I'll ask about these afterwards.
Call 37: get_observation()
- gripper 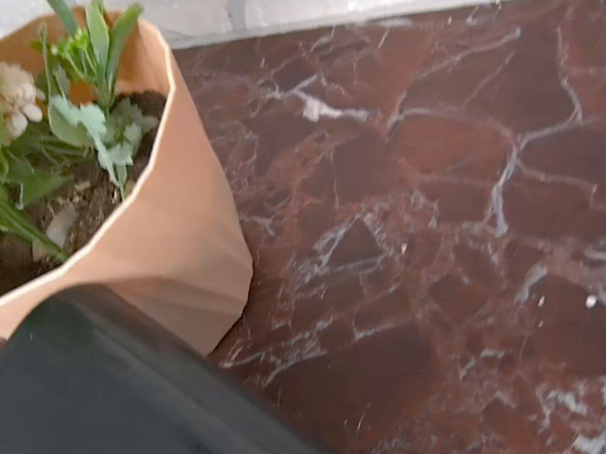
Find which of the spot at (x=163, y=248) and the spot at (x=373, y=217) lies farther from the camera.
the spot at (x=373, y=217)

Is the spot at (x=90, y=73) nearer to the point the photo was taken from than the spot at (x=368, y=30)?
yes

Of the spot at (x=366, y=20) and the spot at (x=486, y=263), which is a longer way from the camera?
the spot at (x=366, y=20)

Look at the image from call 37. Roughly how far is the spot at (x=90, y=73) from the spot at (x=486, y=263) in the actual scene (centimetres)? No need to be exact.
29 cm

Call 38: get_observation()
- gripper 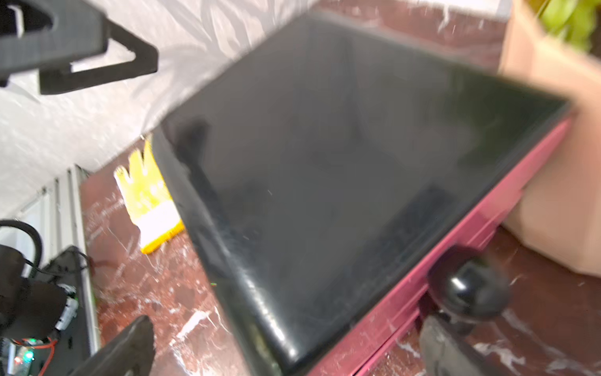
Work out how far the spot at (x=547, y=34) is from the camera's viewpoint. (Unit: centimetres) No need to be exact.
18 cm

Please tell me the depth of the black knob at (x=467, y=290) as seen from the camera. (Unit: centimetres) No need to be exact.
12 cm

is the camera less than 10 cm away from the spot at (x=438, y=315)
no

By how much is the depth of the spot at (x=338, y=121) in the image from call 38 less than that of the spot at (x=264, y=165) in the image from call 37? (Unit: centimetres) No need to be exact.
32 cm

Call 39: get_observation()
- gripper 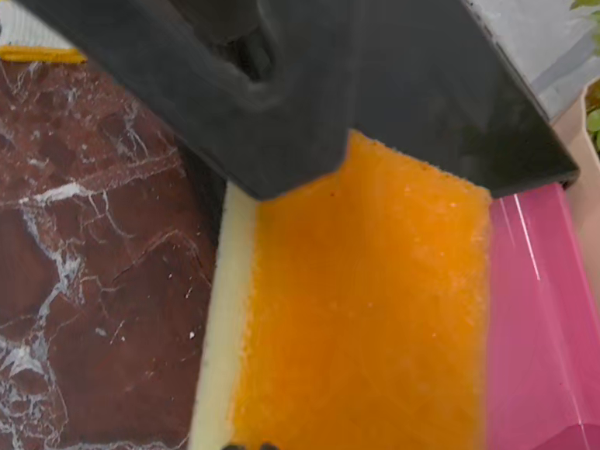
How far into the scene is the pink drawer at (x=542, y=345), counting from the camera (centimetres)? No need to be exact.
37 cm

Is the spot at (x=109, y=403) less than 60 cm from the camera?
yes

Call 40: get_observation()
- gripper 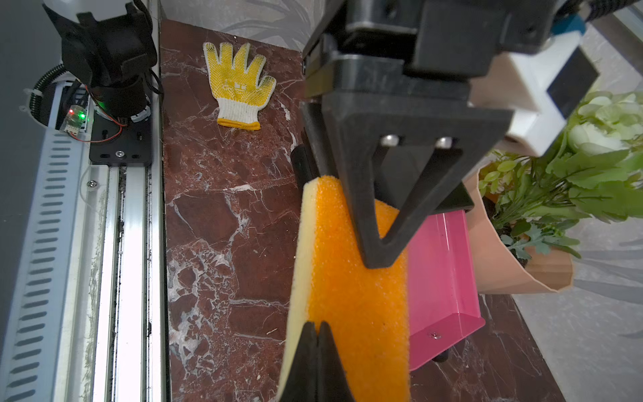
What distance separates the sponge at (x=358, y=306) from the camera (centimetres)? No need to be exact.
11 cm

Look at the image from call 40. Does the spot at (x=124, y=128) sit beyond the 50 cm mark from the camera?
no

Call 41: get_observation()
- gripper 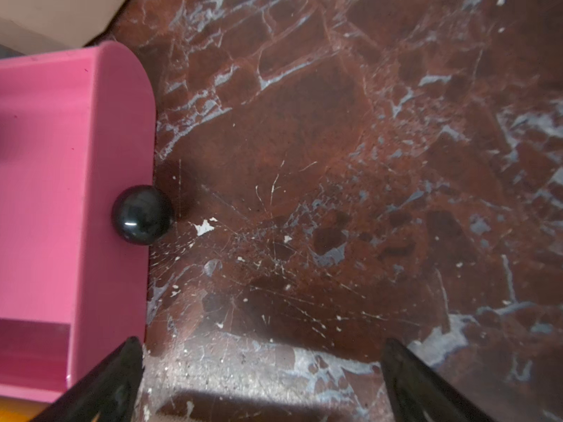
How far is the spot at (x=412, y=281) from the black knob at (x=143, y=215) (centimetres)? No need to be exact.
14 cm

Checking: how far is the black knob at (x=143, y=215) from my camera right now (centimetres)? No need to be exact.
11 cm

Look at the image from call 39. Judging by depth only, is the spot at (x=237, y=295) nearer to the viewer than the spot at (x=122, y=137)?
yes

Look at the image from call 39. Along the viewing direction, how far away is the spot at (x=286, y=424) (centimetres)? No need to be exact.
10 cm

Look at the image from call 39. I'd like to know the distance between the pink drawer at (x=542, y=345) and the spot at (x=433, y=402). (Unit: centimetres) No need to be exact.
28 cm

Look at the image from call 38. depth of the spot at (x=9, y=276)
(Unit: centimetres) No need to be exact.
28 cm

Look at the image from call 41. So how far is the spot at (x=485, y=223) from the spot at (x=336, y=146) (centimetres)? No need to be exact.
8 cm

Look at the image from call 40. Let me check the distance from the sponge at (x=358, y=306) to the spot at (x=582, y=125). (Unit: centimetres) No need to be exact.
35 cm

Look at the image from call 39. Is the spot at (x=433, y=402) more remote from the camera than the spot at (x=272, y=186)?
yes

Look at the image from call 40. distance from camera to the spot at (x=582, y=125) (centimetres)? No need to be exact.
26 cm

